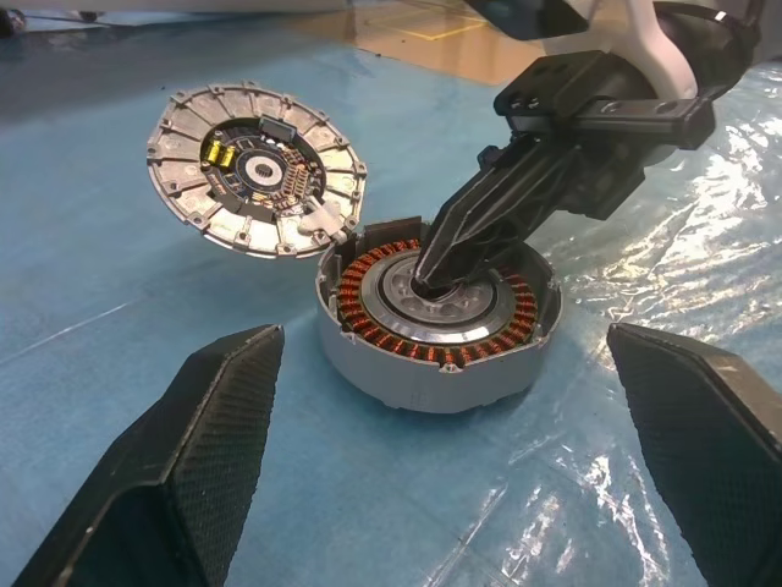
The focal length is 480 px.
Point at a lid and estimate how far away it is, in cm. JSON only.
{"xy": [253, 168], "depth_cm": 20.9}
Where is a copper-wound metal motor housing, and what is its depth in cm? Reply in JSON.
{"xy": [460, 351], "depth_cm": 16.5}
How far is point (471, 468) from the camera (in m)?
0.17
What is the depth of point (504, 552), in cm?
14.4
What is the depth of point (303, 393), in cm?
18.7
